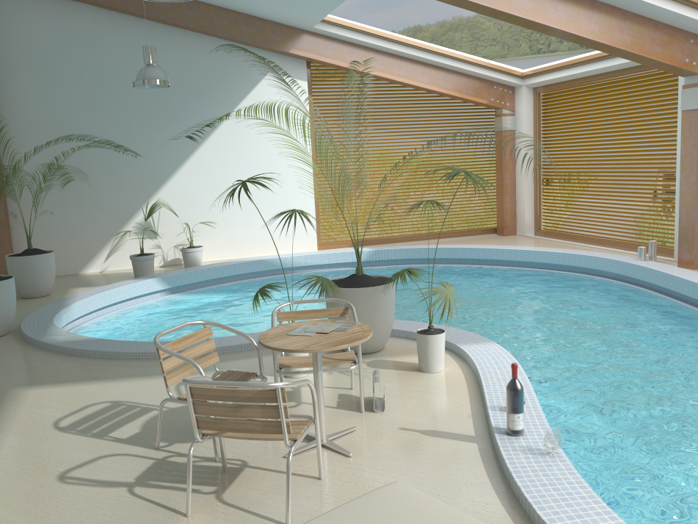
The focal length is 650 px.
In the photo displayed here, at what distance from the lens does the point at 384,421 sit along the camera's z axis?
442 centimetres

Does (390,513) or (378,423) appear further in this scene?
(378,423)

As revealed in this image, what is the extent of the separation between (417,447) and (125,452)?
73.2 inches

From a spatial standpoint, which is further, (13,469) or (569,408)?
(569,408)

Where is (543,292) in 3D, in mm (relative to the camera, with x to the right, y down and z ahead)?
(2785, 442, 9317)

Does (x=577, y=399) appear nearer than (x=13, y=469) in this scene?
No

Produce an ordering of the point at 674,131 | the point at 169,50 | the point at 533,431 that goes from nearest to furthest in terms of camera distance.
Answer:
the point at 533,431 < the point at 674,131 < the point at 169,50

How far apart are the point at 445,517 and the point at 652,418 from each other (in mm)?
3107

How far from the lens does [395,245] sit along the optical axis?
43.3 ft

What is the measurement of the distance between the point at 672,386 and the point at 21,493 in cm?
491

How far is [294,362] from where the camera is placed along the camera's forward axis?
182 inches

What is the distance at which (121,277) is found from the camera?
435 inches

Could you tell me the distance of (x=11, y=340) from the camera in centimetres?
715

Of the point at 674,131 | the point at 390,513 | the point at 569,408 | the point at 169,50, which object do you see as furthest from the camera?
the point at 169,50

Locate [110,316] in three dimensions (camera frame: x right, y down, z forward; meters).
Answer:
(-3.40, 0.78, 9.29)

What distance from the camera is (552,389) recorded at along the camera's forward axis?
18.2 ft

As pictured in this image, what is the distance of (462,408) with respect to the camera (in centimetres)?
456

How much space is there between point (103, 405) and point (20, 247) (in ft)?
24.3

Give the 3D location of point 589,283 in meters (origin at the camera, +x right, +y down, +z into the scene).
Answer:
(3.63, 0.32, 9.81)

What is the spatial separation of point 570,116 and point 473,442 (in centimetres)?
994

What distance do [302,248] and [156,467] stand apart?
9.00 m

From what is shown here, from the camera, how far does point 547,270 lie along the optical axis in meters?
11.0

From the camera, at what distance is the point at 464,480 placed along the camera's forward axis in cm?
356
